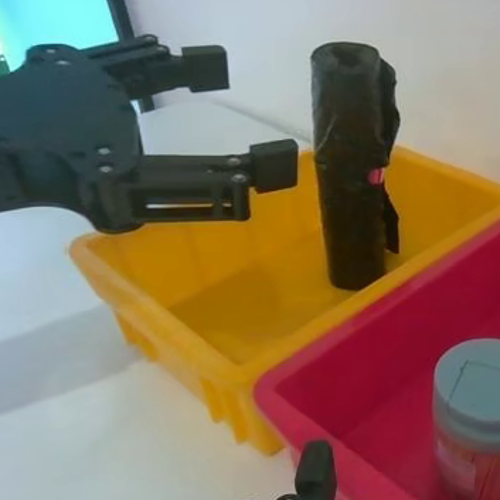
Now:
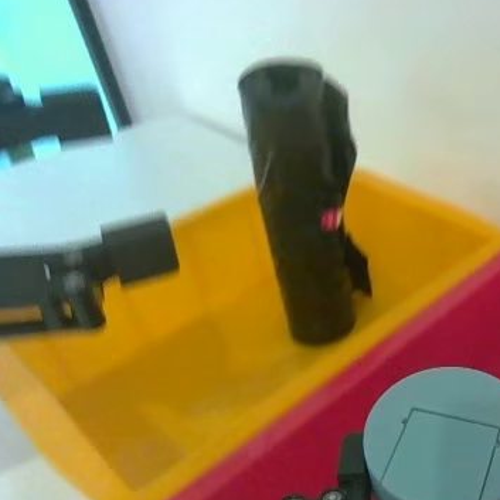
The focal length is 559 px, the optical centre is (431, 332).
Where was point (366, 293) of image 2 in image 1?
[392, 250]
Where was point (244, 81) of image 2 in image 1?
[315, 56]
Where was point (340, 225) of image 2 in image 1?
[382, 183]
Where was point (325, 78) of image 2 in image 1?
[380, 56]
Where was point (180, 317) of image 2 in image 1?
[233, 264]
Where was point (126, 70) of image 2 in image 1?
hidden
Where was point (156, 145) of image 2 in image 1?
[189, 125]
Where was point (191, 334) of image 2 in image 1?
[244, 279]
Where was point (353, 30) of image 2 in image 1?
[384, 23]
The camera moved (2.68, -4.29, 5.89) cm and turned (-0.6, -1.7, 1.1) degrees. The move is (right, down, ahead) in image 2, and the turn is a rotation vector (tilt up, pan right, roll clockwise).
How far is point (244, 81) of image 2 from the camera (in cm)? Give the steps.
In image 1: (315, 56)
Lens distortion: small
Corrected for the turn = (315, 56) rotated by (0.6, 1.7, -1.1) degrees = (326, 52)
Disparity in x = 326 − 244 = 82 px
Pixels from centre = 326 − 431 = -105 px
Depth = (focal length × move right − pixels from centre × move ahead) ÷ disparity = (559 × 2.68 − (-105) × 5.89) ÷ 82 = (1498.12 − (-618.45)) ÷ 82 = 2116.57 ÷ 82 = 25.8 cm
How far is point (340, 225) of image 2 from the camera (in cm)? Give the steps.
In image 1: (382, 183)
Lens distortion: small
Corrected for the turn = (382, 183) rotated by (0.6, 1.7, -1.1) degrees = (396, 178)
Disparity in x = 396 − 340 = 56 px
Pixels from centre = 396 − 431 = -35 px
Depth = (focal length × move right − pixels from centre × move ahead) ÷ disparity = (559 × 2.68 − (-35) × 5.89) ÷ 56 = (1498.12 − (-206.15)) ÷ 56 = 1704.27 ÷ 56 = 30.4 cm
